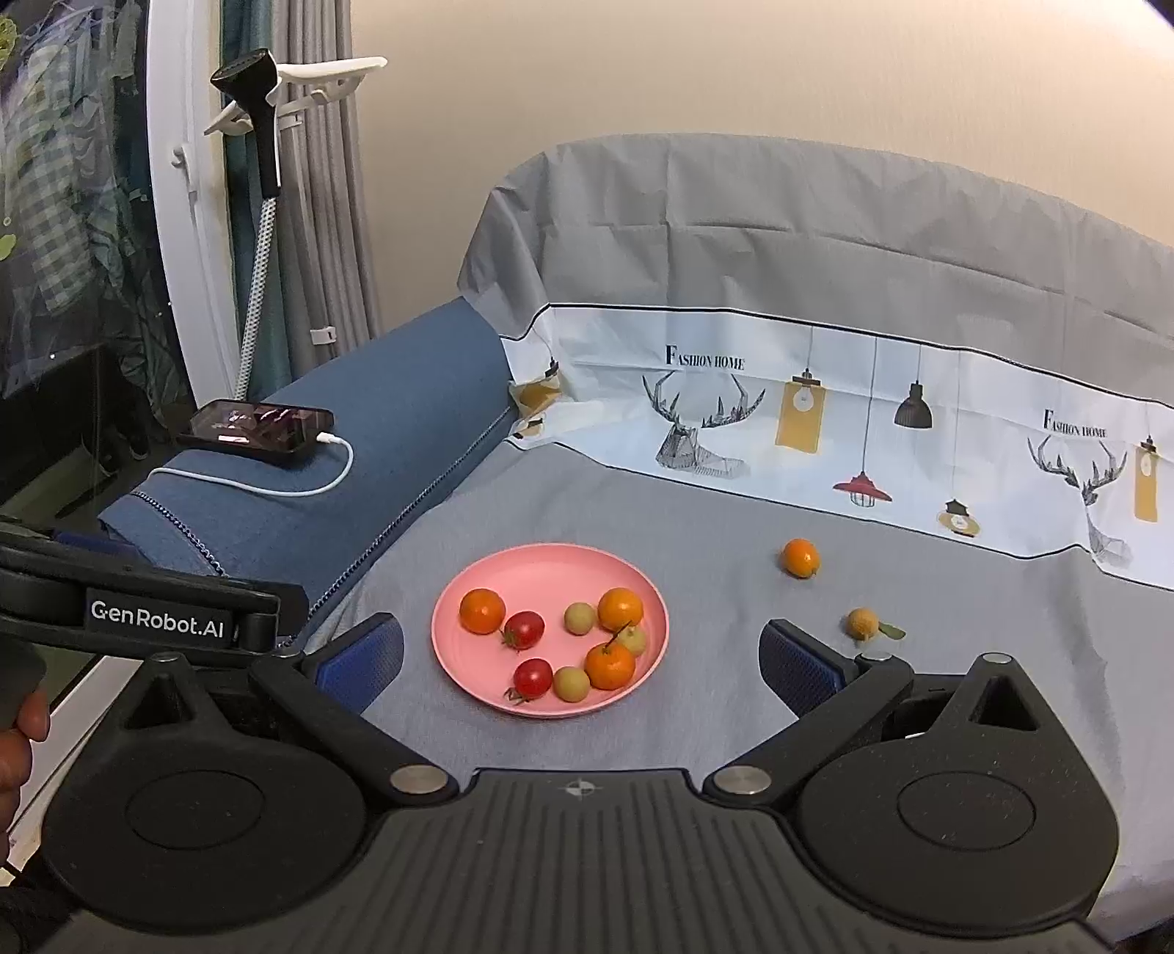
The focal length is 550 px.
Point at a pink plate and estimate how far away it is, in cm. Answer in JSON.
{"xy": [544, 577], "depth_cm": 51.8}
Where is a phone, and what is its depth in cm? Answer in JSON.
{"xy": [279, 435], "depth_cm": 42.9}
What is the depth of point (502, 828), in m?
0.049
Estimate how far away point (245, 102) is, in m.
0.577
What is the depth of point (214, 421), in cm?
44.1
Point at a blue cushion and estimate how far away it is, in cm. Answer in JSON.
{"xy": [422, 405], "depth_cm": 59.3}
